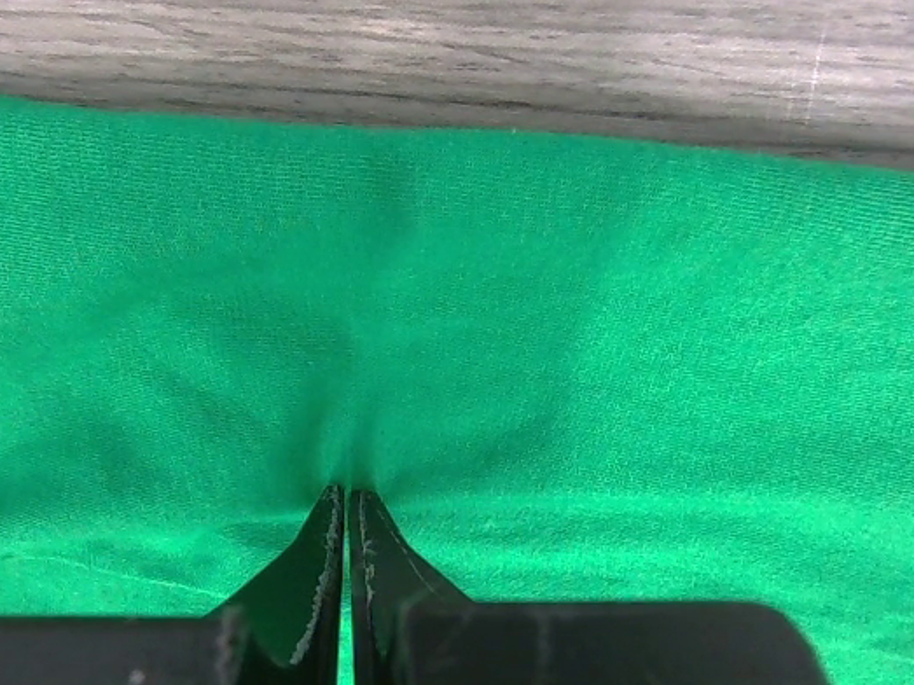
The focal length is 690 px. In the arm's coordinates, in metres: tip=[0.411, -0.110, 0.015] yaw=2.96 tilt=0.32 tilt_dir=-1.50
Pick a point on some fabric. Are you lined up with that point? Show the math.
Fabric: pixel (619, 369)
Going straight down, the gripper lands at: (351, 499)
Error right in the picture ≈ 0.049 m
Error up in the picture ≈ 0.036 m
Picture right, in the arm's axes = (cos(yaw), sin(yaw)) = (cos(2.96), sin(2.96)) = (-0.984, 0.181)
Picture up, in the arm's axes = (-sin(yaw), cos(yaw)) = (-0.181, -0.984)
Move = error right × picture right + error up × picture up = 0.049 × (-0.984, 0.181) + 0.036 × (-0.181, -0.984) = (-0.055, -0.027) m
New position = tip + move = (0.411, -0.110) + (-0.055, -0.027) = (0.356, -0.137) m
Length of the move = √((-0.055)² + (-0.027)²) = 0.061 m
Lined up (within 0.02 m)? 0.061 ≥ 0.02, so no
